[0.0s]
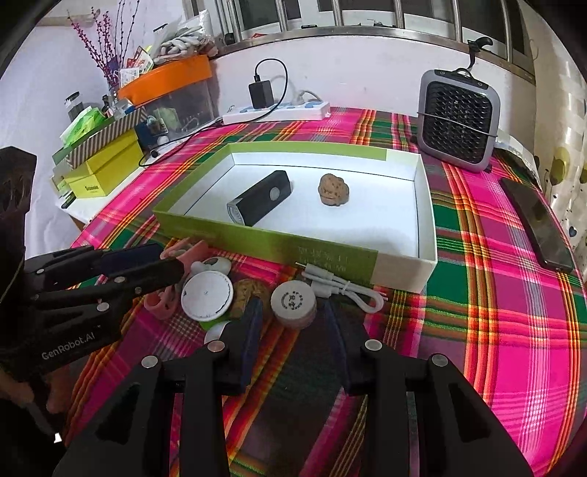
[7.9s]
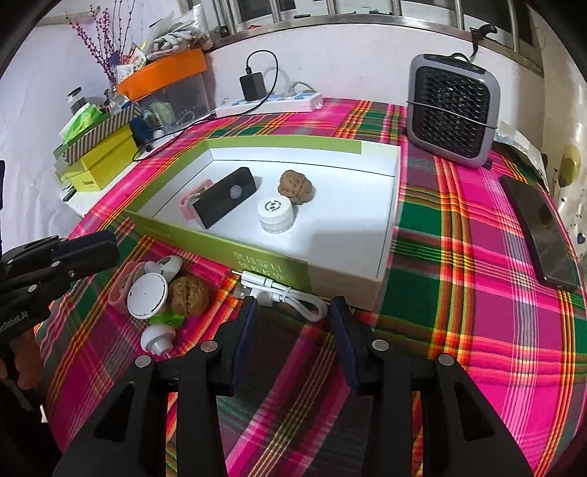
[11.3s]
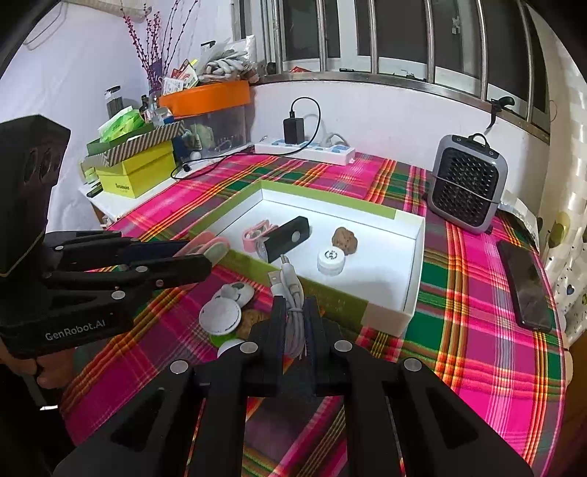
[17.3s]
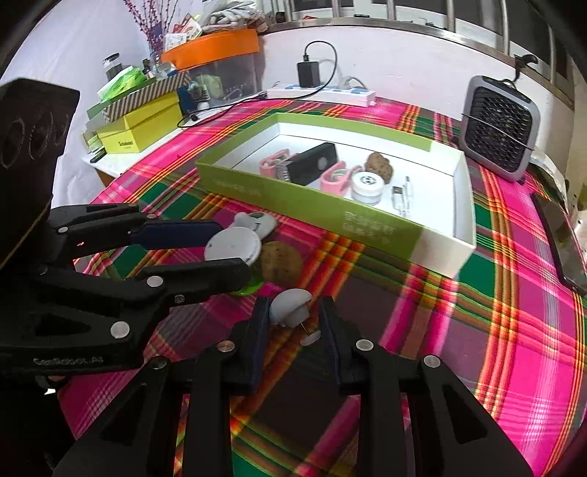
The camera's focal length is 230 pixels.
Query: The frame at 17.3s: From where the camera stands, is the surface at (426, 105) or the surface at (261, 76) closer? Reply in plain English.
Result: The surface at (426, 105), I think.
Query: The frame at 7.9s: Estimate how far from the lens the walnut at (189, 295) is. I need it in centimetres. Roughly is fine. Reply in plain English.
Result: About 13 centimetres.
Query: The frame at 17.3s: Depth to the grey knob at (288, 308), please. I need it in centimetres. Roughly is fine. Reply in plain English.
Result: The camera is 11 centimetres from the grey knob at (288, 308).
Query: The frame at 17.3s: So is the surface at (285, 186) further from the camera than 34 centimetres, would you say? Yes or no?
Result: No
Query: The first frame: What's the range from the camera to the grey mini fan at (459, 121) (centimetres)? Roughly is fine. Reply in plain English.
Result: Estimated at 20 centimetres.
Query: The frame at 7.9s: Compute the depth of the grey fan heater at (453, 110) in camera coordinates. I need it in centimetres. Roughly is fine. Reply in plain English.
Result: 17 centimetres.
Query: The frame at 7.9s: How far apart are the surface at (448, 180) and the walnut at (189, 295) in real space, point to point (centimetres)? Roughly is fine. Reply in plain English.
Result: Roughly 26 centimetres in a straight line.
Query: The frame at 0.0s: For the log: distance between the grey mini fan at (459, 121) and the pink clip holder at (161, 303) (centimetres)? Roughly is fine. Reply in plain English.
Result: Estimated: 38 centimetres.
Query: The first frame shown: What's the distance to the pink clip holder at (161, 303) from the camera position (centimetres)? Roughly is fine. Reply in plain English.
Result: Around 14 centimetres.
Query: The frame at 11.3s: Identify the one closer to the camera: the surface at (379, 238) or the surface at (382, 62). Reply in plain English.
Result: the surface at (379, 238)
